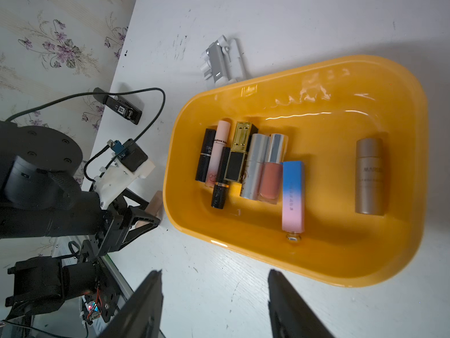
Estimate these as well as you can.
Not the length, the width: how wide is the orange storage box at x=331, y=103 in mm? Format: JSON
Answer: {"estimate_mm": 167}
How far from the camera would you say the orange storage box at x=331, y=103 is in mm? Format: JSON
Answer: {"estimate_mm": 203}
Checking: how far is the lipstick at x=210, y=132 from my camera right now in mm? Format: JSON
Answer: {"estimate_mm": 285}
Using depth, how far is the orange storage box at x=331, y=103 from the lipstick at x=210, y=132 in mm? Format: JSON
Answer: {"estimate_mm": 152}
